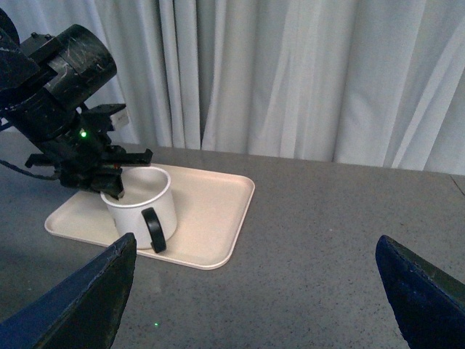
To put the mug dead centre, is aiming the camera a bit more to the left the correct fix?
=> Yes
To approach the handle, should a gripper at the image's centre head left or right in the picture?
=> Left
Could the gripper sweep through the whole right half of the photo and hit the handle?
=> No
